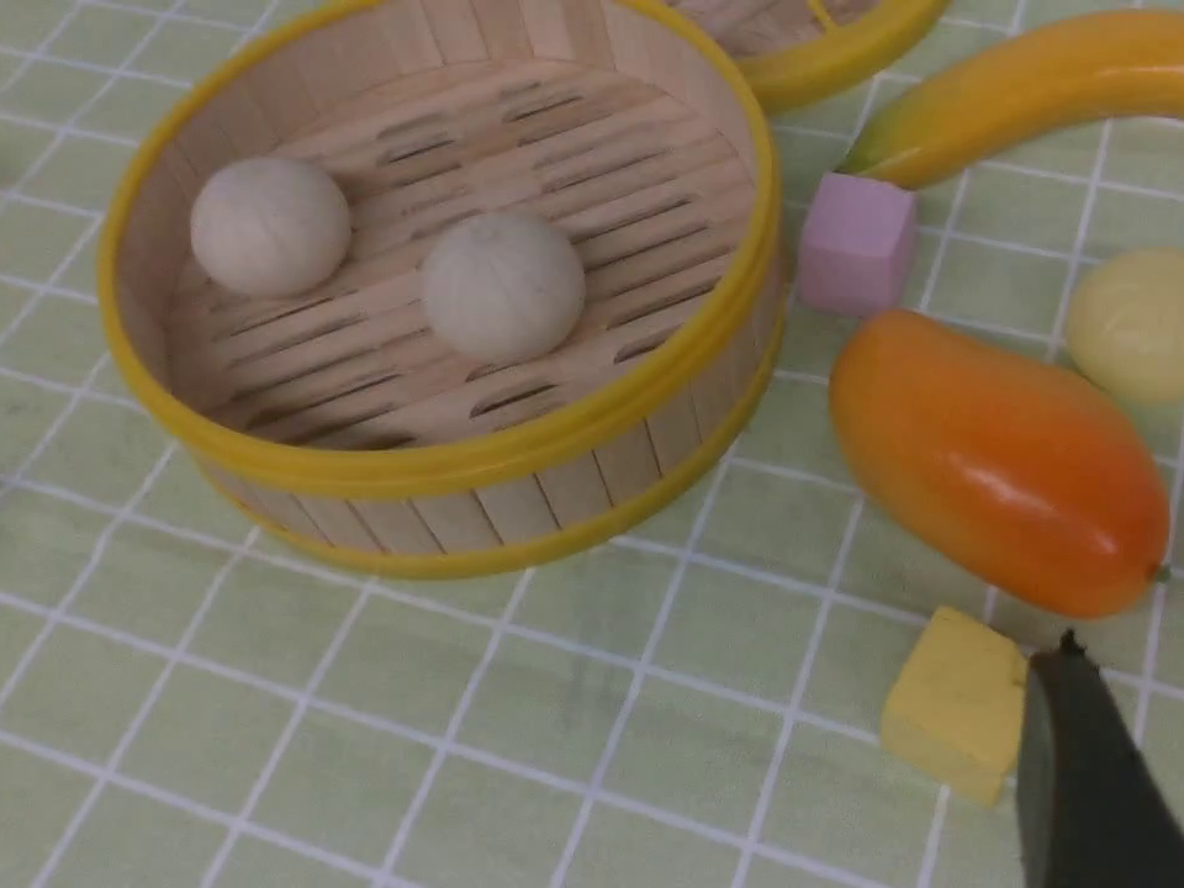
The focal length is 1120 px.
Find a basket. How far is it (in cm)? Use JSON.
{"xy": [424, 464], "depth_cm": 31.9}
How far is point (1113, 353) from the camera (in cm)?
37.2
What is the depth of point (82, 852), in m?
0.337
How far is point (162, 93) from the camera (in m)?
0.504
